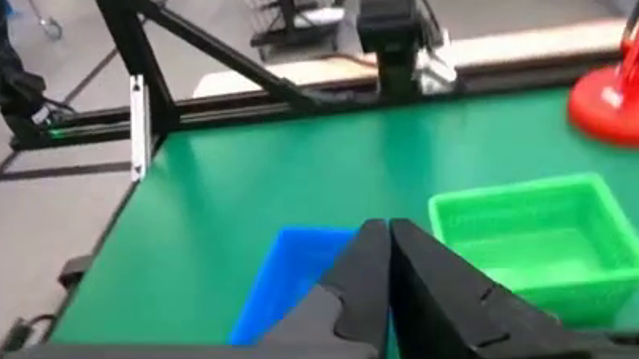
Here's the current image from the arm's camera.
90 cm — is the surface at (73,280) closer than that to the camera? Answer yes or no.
Yes.
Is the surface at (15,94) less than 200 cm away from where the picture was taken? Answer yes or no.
Yes.
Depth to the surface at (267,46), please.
About 289 cm.
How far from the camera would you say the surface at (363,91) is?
About 76 cm.
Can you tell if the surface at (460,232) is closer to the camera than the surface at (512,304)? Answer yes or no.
No.
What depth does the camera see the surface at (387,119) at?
About 71 cm.
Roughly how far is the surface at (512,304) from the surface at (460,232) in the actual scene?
About 44 cm.
